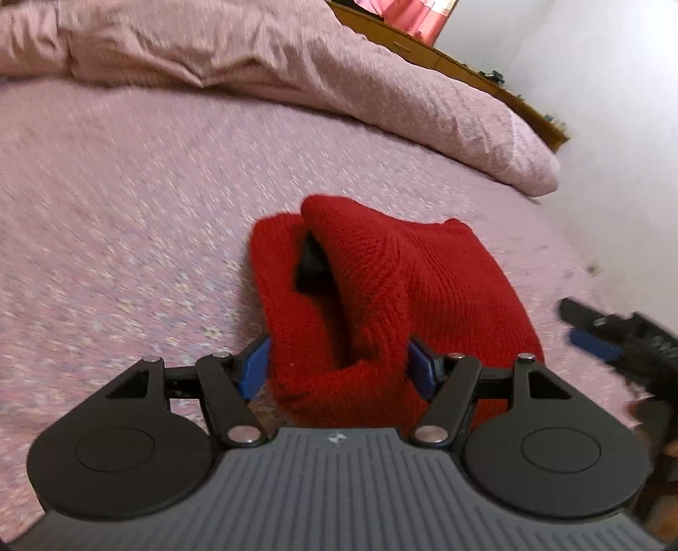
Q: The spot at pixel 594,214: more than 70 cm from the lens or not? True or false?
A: True.
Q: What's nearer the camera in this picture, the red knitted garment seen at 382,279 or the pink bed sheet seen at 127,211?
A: red knitted garment
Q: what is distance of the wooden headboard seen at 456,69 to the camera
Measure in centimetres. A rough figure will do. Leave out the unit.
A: 199
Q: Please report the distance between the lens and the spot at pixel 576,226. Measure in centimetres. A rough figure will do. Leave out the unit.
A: 157
